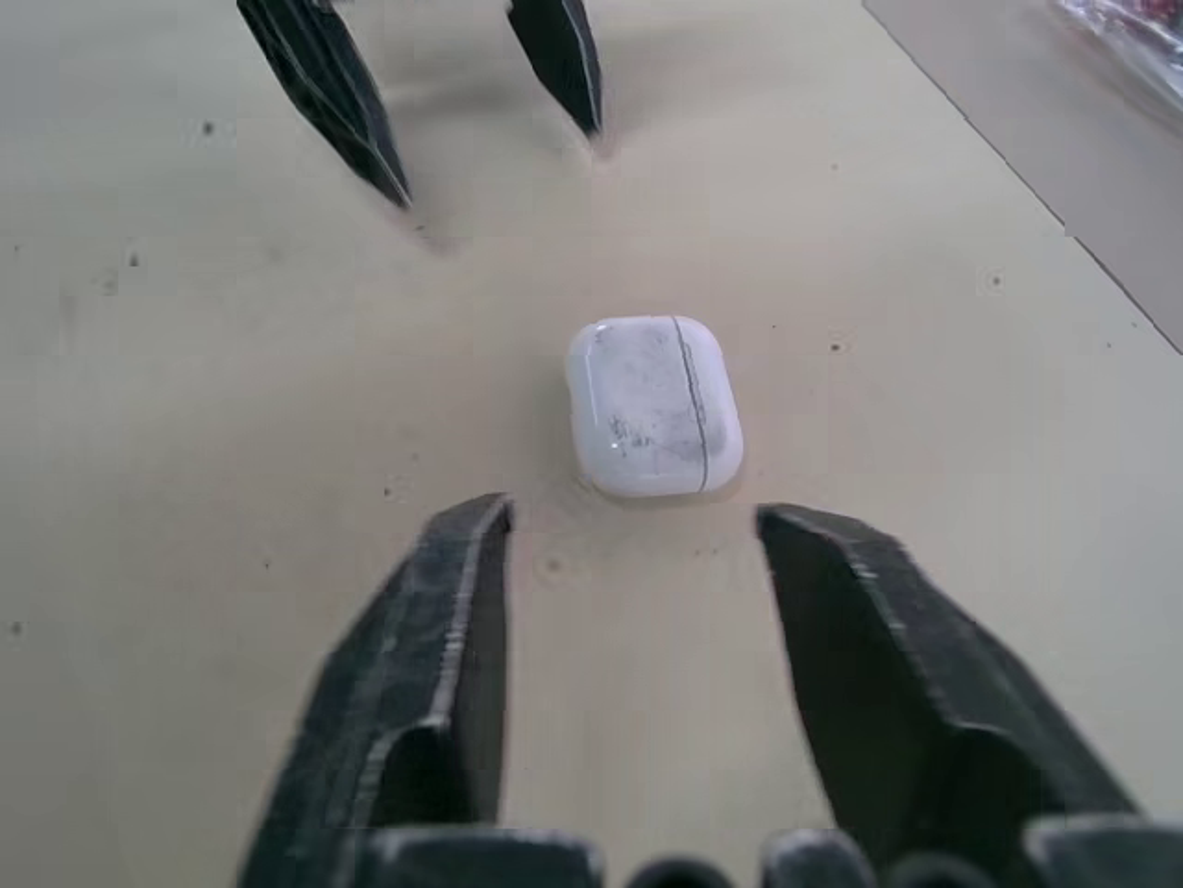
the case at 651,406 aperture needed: 1.8 inches
